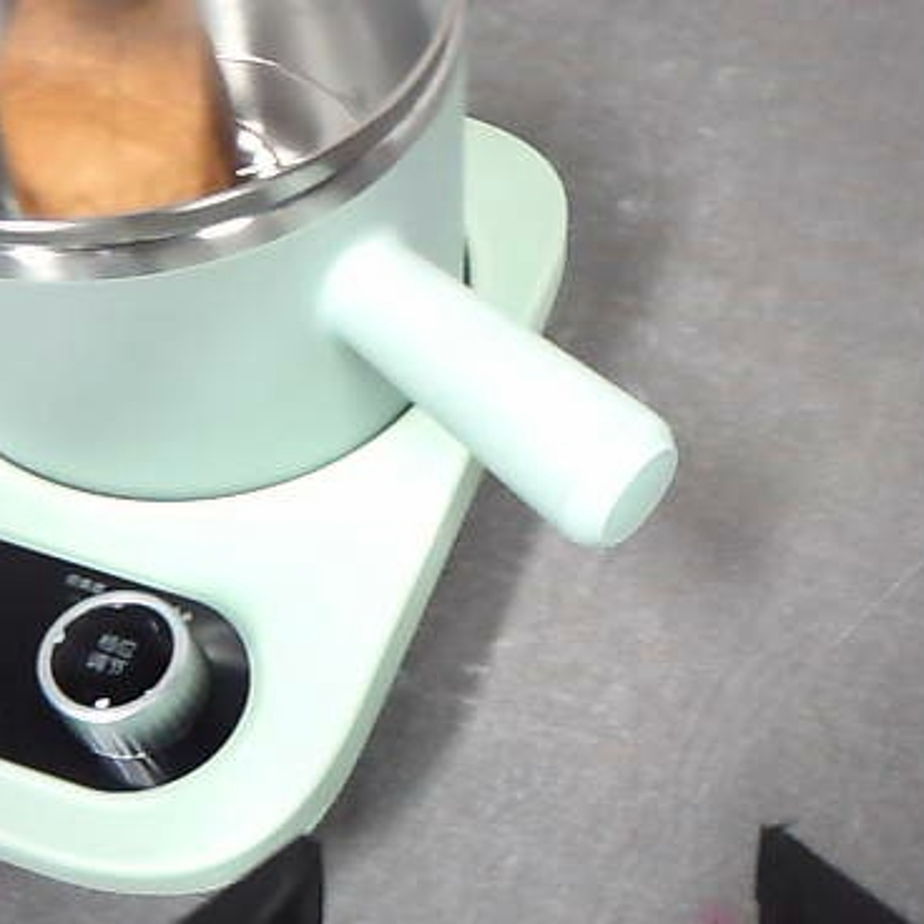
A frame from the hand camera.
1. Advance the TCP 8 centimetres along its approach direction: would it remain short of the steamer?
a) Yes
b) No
a) Yes
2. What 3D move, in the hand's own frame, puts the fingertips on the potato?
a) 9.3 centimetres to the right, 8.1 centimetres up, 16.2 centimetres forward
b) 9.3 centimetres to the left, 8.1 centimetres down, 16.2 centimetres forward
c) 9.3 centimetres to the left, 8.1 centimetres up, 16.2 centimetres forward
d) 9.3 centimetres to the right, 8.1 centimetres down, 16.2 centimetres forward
c) 9.3 centimetres to the left, 8.1 centimetres up, 16.2 centimetres forward
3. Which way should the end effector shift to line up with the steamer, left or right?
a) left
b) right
a) left
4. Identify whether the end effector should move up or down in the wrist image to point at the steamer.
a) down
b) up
b) up
